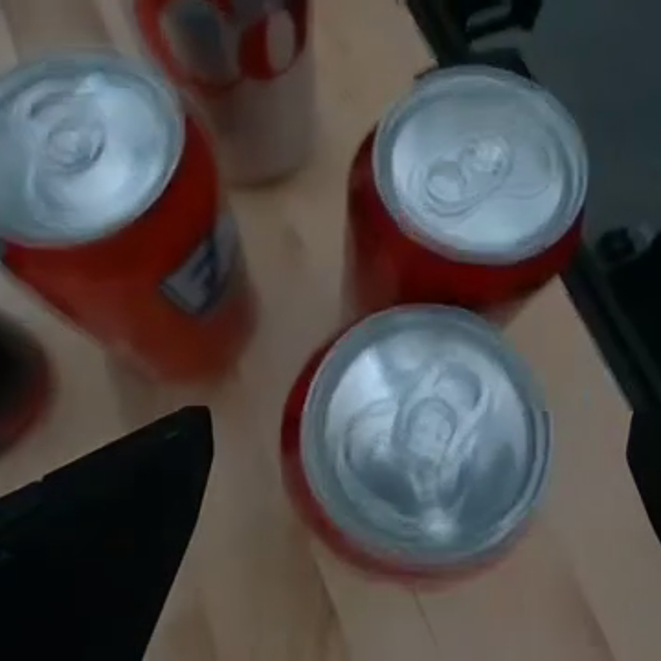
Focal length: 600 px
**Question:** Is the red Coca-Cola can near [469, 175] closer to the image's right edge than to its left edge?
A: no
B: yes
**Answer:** B

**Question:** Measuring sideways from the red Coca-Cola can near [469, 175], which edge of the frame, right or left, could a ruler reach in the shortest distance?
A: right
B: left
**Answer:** A

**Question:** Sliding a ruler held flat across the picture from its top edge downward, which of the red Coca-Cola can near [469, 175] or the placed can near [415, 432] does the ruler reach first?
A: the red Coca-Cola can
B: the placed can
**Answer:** A

